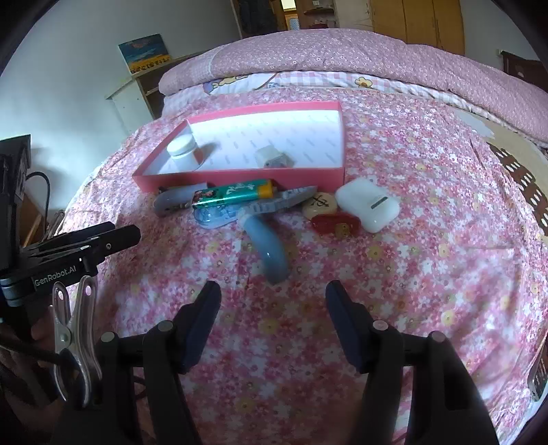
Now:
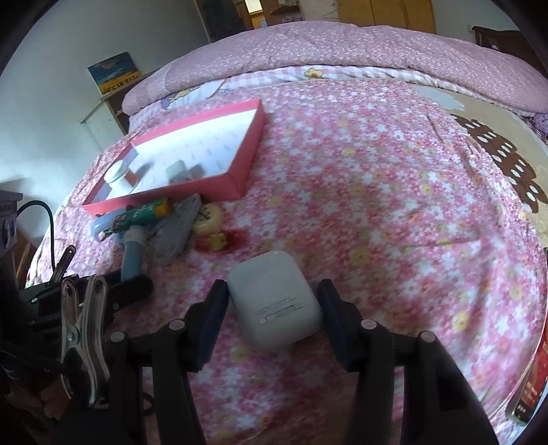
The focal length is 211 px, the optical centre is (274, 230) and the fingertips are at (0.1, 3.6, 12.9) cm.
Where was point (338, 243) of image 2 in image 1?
[430, 239]
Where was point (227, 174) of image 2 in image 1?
[342, 168]
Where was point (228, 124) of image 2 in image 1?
[301, 119]
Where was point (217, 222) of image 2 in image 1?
[335, 210]
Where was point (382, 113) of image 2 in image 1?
[439, 136]
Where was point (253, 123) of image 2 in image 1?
[342, 125]
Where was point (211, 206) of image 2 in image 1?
[324, 194]
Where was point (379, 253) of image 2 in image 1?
[453, 250]
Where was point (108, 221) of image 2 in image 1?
[184, 195]
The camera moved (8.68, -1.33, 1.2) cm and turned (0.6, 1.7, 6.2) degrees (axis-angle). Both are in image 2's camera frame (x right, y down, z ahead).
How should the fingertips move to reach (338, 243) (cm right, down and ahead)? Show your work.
In image 1: (430, 239)
Lens distortion: too large to triangulate
Depth by eye ≈ 13.9 cm
Right of the camera ≈ 4.4 cm
Down from the camera ≈ 0.9 cm
From the fingertips = (right, down, depth) − fingertips = (4.4, 0.9, 13.9) − (0.1, 3.6, 12.9) = (4.3, -2.7, 1.0) cm
Would closing now pinch that exact spot? no
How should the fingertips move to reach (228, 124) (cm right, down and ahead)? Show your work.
In image 1: (301, 119)
Lens distortion: too large to triangulate
Depth by eye ≈ 28.8 cm
Right of the camera ≈ -6.9 cm
Down from the camera ≈ -16.1 cm
From the fingertips = (right, down, depth) − fingertips = (-6.9, -16.1, 28.8) − (0.1, 3.6, 12.9) = (-7.0, -19.7, 15.9) cm
Would closing now pinch that exact spot? no
